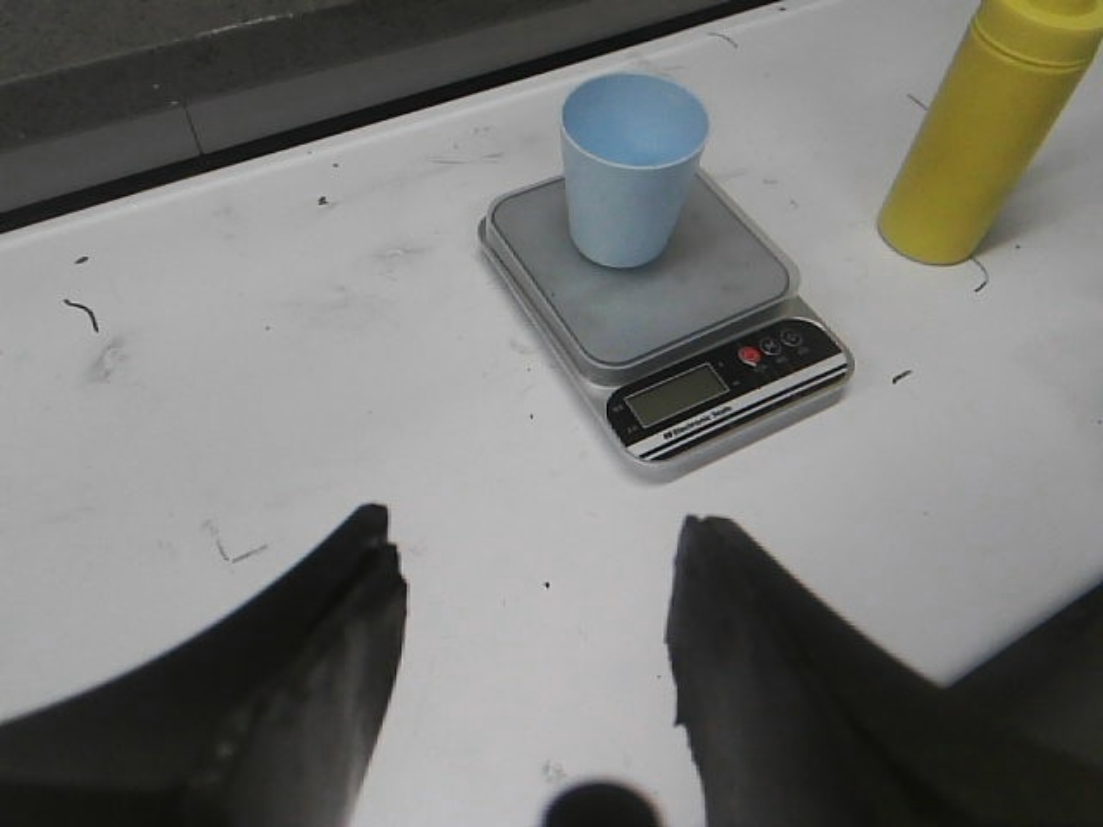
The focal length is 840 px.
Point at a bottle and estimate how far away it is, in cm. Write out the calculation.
Pixel: (1024, 55)
Edge pixels: (936, 94), (1039, 146)
Apparent span = sqrt((1039 - 936)**2 + (146 - 94)**2) = 115 px
Physical span ~ 6.2 cm
Depth = focal length * physical span / apparent span = 840 * 6.2 / 115 = 45.3 cm
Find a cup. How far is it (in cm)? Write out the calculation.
Pixel: (633, 130)
Edge pixels: (623, 268), (638, 74)
Apparent span = sqrt((638 - 623)**2 + (268 - 74)**2) = 195 px
Physical span ~ 10.1 cm
Depth = focal length * physical span / apparent span = 840 * 10.1 / 195 = 43.5 cm
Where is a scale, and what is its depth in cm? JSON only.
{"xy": [695, 352], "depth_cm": 46.3}
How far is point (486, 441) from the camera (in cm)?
45.0
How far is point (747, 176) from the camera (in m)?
0.59
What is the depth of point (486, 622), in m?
0.39
